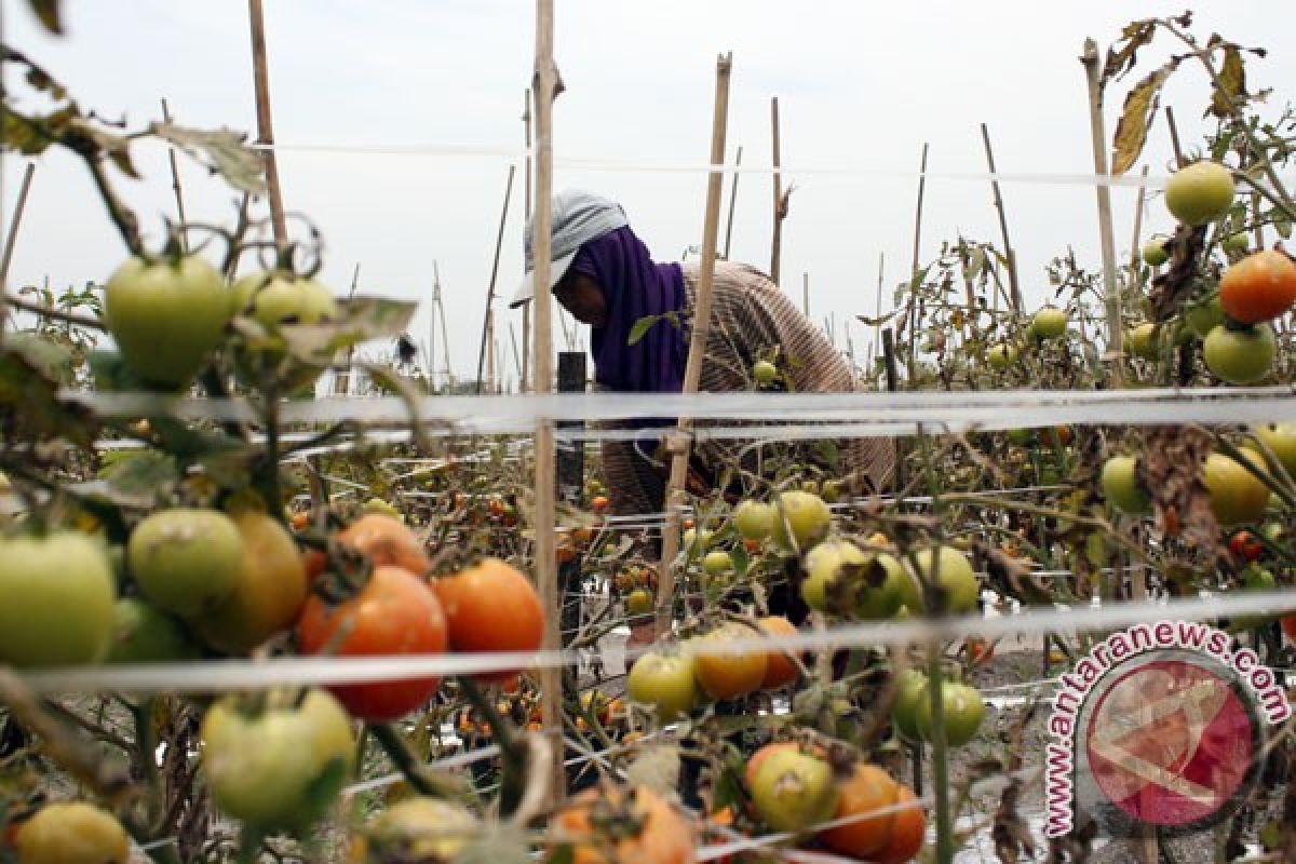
What distance is the white cap at (569, 234) from the camera at? A rough figure will do.
Answer: I'd estimate 3.5m.
